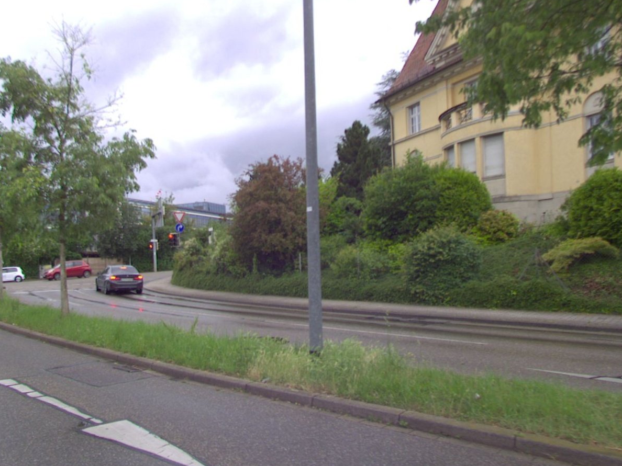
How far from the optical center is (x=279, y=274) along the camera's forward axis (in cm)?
2361

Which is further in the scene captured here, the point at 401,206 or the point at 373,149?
the point at 373,149

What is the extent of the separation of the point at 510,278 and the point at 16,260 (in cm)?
4983

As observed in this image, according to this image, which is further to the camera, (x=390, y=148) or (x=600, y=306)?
(x=390, y=148)

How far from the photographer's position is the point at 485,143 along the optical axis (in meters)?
23.8

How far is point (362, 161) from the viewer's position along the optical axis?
93.3ft

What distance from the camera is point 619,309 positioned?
13.6 m

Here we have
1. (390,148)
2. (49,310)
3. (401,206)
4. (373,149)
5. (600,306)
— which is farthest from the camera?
(390,148)

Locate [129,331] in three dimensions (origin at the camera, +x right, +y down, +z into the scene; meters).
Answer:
(-3.27, 1.72, 9.04)

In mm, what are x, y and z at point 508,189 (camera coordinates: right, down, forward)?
(8202, -1764, 22981)

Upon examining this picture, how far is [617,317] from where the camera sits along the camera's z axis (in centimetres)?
1326

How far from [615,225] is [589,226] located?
77cm

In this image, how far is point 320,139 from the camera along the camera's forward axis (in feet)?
22.5

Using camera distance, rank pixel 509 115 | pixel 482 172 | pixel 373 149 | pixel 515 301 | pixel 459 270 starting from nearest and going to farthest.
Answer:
pixel 509 115 → pixel 515 301 → pixel 459 270 → pixel 482 172 → pixel 373 149

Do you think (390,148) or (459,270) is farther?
(390,148)

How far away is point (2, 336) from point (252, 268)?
14223mm

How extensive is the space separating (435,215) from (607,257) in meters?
5.70

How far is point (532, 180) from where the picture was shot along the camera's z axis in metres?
22.8

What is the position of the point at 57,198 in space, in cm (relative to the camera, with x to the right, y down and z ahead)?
(-570, -76, 1130)

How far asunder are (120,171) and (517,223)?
542 inches

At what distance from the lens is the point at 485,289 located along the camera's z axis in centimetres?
1558

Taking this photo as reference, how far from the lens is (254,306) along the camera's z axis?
62.1 ft

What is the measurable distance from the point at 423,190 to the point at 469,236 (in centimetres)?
334
